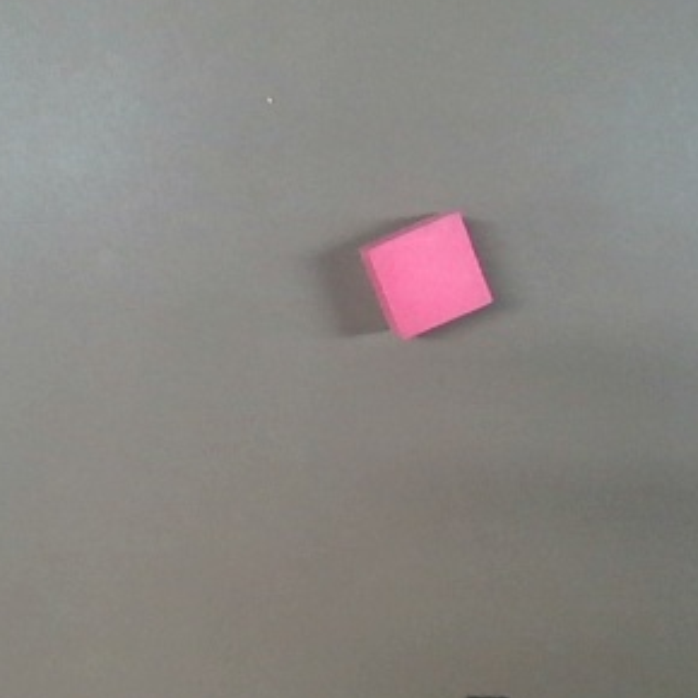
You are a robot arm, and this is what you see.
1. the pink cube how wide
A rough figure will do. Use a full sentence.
In reality, the pink cube is 6 centimeters wide.
